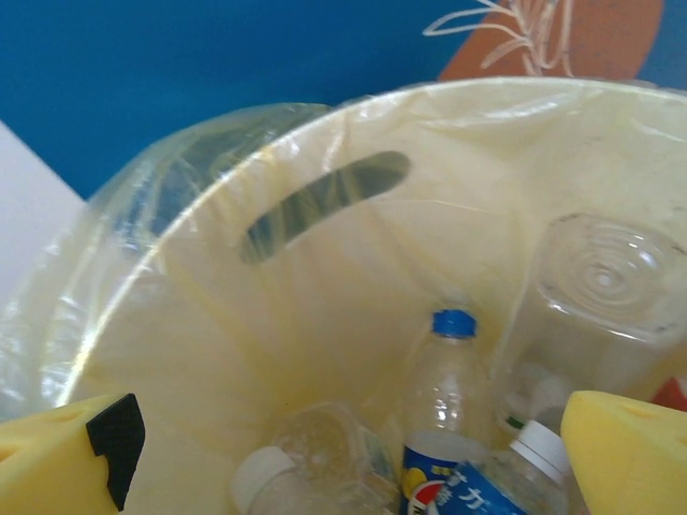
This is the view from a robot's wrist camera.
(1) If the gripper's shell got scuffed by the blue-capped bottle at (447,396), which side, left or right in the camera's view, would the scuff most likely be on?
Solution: right
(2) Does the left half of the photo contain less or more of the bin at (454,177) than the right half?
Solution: less
